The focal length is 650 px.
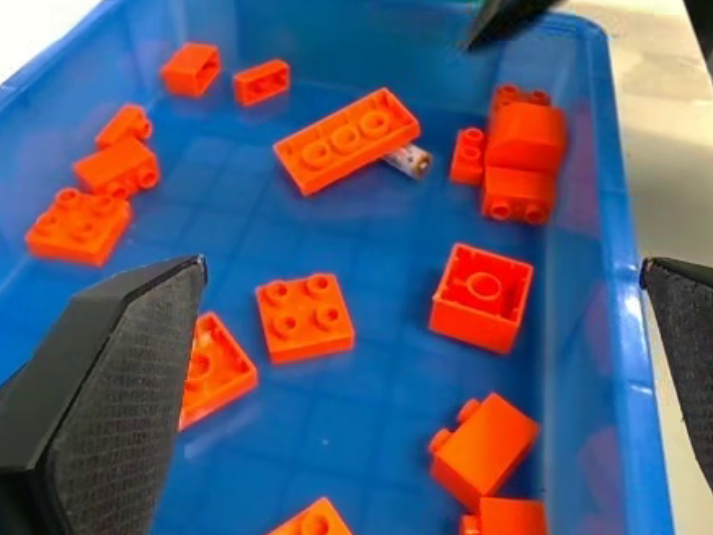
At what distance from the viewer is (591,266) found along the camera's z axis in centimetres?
20.9

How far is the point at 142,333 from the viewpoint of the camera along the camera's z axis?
7.8 cm

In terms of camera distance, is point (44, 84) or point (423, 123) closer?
point (44, 84)

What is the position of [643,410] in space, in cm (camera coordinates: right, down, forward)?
(7.2, 3.6, 16.2)

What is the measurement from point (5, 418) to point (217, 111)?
29.0 centimetres

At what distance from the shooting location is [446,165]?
1.013 ft

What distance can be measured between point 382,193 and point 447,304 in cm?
8.3

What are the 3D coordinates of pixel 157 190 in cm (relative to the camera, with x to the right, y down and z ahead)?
(-9.0, -3.5, 29.1)

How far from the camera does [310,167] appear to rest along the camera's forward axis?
28.6cm

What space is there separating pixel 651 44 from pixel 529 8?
0.922 feet

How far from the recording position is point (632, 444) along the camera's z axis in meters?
0.15

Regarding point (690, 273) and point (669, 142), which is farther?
point (669, 142)

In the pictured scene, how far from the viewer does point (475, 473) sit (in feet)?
0.64

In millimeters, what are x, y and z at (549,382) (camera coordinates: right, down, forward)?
(67, 40, 223)

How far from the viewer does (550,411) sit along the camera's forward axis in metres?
0.21

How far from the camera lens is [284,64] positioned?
0.34 meters

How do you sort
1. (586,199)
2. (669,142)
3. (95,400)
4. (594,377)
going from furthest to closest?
(669,142)
(586,199)
(594,377)
(95,400)

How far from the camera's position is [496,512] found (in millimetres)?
186

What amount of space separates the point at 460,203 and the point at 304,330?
10.3 cm

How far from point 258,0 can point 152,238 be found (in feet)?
0.48

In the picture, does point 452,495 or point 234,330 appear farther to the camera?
point 234,330

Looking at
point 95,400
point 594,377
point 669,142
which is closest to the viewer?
point 95,400
